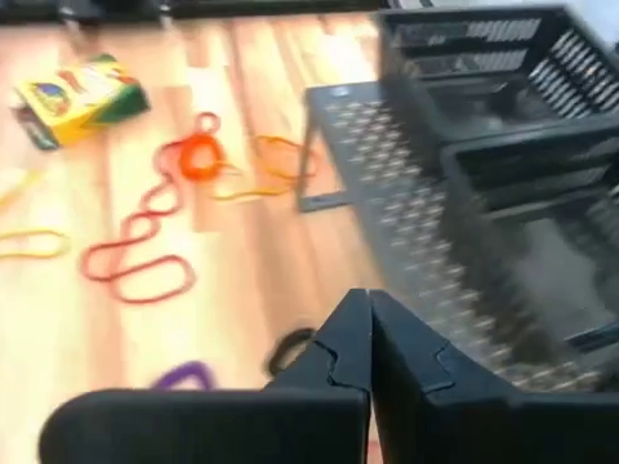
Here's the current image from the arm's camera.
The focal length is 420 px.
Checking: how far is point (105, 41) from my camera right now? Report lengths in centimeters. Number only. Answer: 51
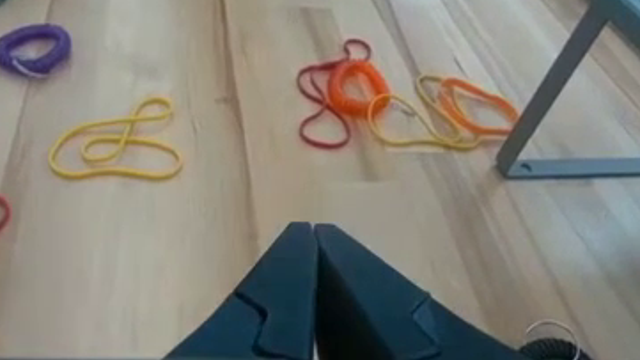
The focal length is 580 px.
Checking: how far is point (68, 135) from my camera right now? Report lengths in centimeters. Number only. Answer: 33
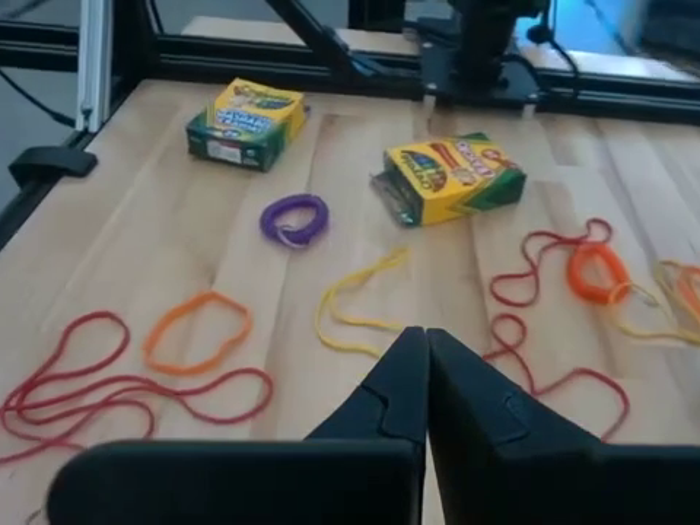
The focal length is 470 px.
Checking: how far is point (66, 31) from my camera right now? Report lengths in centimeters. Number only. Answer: 54
